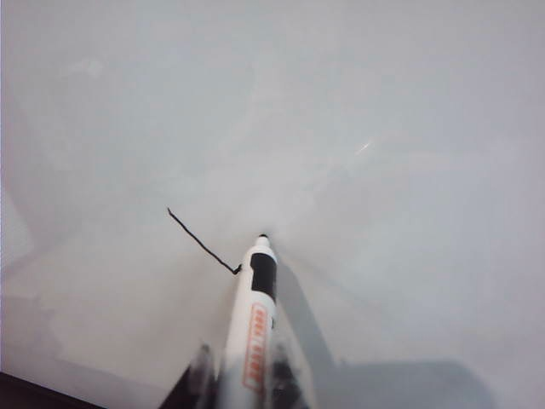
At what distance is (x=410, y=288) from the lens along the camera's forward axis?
17.2 cm

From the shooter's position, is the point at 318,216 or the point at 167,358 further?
the point at 167,358

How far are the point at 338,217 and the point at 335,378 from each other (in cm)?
10.1

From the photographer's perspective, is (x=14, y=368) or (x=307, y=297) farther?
(x=14, y=368)

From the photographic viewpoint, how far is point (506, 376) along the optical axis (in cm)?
17.1

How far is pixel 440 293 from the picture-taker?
168 mm

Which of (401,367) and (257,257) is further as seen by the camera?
(401,367)

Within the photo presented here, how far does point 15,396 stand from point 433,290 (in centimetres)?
50.7

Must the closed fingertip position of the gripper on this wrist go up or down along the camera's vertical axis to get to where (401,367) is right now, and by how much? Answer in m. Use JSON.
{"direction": "down", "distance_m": 0.044}

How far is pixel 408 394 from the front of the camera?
0.655 ft

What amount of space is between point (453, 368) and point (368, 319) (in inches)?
1.71

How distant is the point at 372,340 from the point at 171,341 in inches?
5.95

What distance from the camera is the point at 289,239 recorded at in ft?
0.629

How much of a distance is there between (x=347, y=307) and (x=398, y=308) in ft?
0.081

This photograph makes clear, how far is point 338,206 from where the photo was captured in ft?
0.572

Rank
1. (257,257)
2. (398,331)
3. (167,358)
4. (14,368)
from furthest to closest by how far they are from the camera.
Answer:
(14,368), (167,358), (398,331), (257,257)

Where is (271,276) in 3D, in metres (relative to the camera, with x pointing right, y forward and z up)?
(-0.002, 0.139, -0.026)

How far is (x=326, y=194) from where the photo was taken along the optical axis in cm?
17.5

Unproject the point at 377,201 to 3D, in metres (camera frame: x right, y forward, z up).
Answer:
(0.043, 0.167, 0.001)

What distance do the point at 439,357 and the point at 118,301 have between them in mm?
220

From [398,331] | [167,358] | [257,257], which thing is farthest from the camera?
[167,358]

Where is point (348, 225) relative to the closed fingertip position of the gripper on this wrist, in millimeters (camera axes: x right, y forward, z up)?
(41, 79, 27)

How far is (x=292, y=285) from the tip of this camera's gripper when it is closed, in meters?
0.106

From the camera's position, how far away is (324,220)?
0.179 metres

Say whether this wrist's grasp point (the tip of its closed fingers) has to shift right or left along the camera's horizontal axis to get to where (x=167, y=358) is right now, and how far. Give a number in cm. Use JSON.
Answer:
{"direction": "left", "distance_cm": 7.3}

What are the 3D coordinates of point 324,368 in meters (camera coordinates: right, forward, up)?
(0.026, 0.218, -0.093)

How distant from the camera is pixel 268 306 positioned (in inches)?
4.80
